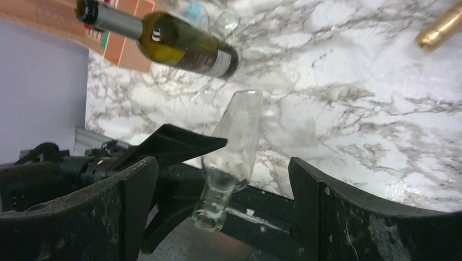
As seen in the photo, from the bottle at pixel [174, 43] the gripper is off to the right.
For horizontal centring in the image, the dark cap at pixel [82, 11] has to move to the right.
